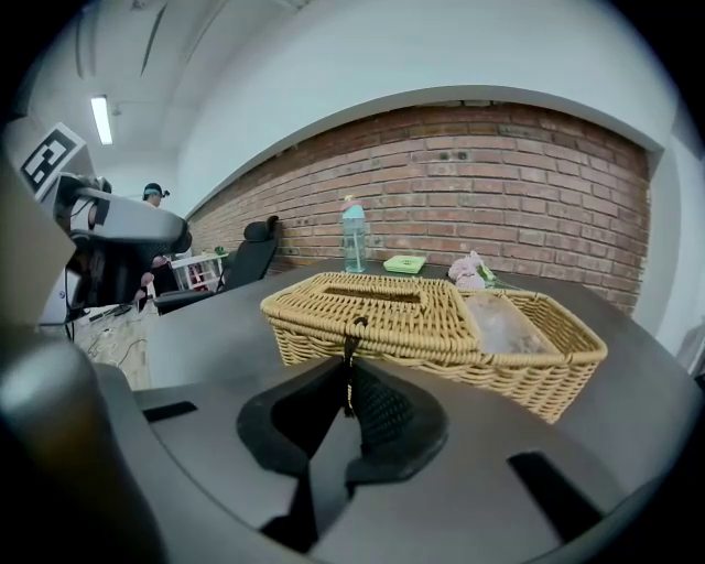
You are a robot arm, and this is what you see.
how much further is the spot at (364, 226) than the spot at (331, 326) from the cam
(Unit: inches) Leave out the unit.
18.2

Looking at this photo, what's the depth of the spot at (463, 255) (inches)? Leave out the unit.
23.0

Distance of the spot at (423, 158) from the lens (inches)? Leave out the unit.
21.8

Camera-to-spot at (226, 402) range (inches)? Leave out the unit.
5.1

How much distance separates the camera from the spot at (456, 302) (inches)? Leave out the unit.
5.3

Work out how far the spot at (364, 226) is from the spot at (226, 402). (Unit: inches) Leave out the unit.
22.5

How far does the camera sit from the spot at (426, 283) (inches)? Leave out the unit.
7.1

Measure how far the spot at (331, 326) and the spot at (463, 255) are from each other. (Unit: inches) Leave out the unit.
26.4

